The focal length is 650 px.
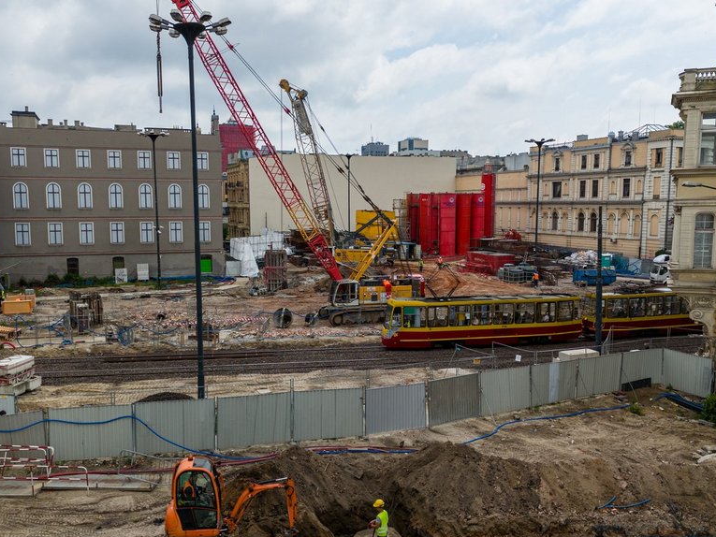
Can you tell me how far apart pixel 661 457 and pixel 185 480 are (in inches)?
516

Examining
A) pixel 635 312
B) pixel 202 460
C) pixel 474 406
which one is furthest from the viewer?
pixel 635 312

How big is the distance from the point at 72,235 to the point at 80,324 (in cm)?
2200

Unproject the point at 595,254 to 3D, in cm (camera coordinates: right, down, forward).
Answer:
(2249, -128, 6229)

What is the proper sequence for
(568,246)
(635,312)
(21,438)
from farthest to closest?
(568,246) > (635,312) > (21,438)

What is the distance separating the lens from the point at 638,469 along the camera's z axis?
668 inches

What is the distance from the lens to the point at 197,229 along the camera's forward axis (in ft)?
63.2

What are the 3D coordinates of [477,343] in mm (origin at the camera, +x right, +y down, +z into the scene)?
(5883, 3715, 32083)

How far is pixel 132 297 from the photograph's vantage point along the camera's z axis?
151 ft

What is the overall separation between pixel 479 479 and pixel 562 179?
62074 mm

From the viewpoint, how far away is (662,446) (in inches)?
762

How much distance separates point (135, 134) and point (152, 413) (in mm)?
42337

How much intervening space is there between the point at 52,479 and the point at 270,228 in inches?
2460

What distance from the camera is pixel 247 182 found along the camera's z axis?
77085 millimetres

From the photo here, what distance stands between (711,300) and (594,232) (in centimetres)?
4622

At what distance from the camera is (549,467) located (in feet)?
53.7

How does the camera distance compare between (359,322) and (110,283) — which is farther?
(110,283)

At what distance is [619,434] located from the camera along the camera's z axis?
67.2ft

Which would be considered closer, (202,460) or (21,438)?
(202,460)

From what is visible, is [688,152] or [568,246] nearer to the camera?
[688,152]

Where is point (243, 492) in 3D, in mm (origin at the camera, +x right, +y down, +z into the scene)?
(-2445, 4795, 13690)

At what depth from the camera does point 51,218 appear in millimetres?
52920

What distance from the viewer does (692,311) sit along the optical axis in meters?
24.5
